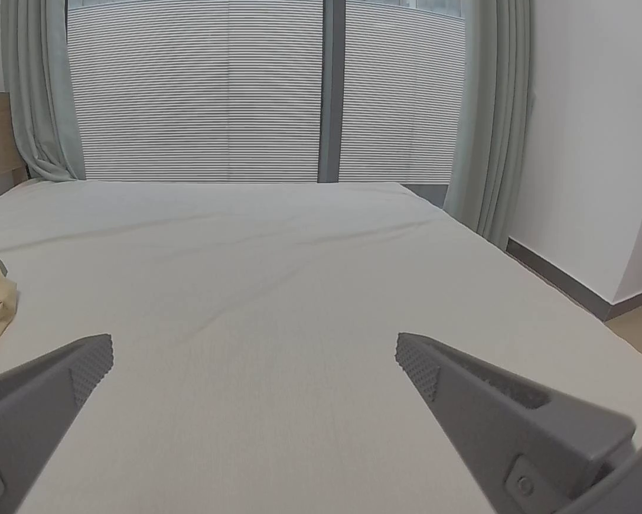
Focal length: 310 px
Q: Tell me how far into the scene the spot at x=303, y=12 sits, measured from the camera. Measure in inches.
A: 47.4 in or so.
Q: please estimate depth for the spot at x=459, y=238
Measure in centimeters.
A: It's 98.9 cm away.
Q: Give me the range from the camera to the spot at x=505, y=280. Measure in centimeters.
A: I'd say 76.9 cm.
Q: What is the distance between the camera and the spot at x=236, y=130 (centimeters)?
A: The spot at x=236, y=130 sits about 139.5 cm away.
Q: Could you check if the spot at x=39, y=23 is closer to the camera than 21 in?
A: nope
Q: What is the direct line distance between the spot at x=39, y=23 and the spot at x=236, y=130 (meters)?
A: It comes to 1.137 m.
